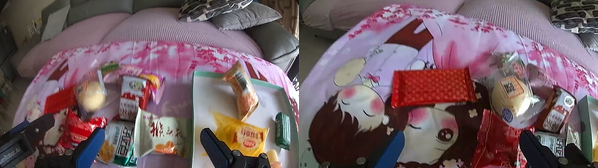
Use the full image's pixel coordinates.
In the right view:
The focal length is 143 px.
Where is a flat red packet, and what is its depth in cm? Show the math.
Pixel: (432, 87)
Edges: (391, 89), (472, 83)
Size in pixels = √((472 − 391)² + (89 − 83)²) = 81 px
Actual size ≈ 12.0 cm
Distance = focal length × actual size ÷ size in pixels = 143 × 12.0 ÷ 81 = 21.2 cm
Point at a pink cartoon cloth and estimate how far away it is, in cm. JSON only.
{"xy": [368, 117], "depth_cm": 16.7}
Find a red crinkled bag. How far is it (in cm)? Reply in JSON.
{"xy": [496, 144], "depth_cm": 14.1}
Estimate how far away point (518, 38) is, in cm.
32.3
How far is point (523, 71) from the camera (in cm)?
19.1
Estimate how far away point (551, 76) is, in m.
0.263
